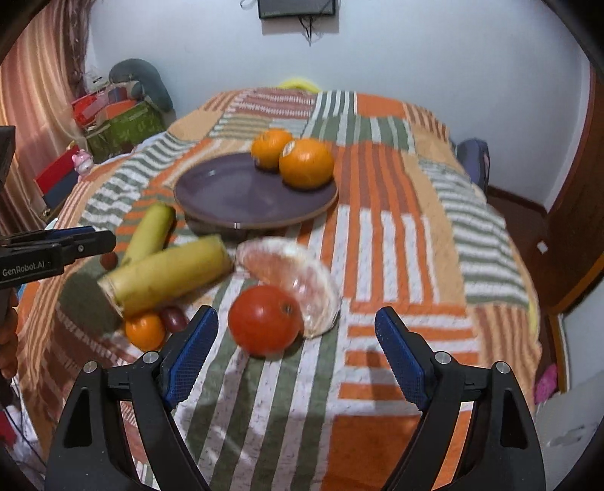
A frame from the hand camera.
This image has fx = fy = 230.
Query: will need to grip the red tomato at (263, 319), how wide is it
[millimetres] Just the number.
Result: 45
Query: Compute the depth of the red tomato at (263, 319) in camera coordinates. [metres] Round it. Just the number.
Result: 0.13
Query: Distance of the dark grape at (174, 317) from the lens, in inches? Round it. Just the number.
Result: 6
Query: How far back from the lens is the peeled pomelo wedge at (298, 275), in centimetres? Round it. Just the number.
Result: 18
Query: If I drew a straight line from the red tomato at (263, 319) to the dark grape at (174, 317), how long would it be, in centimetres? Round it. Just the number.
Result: 8
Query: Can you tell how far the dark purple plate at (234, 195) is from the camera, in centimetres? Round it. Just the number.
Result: 27
